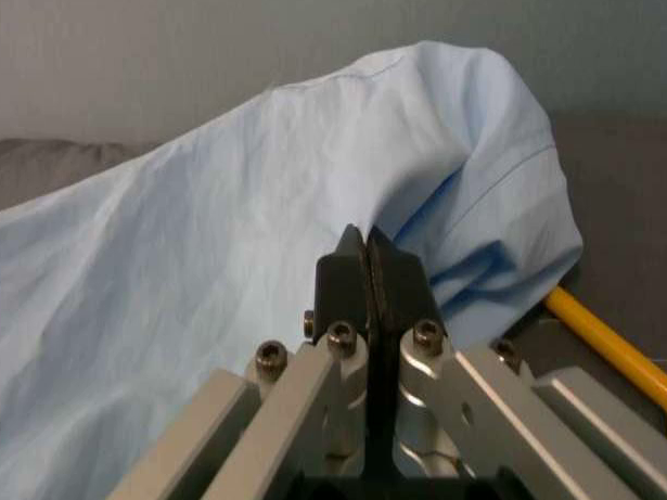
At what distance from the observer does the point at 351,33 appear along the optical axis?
0.38m

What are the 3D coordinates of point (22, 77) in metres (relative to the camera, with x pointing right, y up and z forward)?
(-0.562, 0.234, 0.618)

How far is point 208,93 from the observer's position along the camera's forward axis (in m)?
0.49

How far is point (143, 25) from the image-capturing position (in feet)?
1.54

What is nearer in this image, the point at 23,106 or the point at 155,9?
the point at 155,9

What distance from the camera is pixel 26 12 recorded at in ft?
1.75

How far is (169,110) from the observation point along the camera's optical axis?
534 mm

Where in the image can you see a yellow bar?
(607,346)

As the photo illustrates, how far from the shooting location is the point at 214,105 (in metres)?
0.50

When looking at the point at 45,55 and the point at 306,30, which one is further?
the point at 45,55

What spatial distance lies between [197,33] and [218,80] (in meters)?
0.05

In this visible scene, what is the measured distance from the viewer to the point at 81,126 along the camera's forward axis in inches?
24.77

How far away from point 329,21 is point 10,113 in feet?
2.33

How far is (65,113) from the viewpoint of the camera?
2.053 feet

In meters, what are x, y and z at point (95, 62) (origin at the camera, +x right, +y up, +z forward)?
(-0.371, 0.220, 0.536)

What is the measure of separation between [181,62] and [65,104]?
0.990 feet

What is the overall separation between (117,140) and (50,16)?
15.7cm
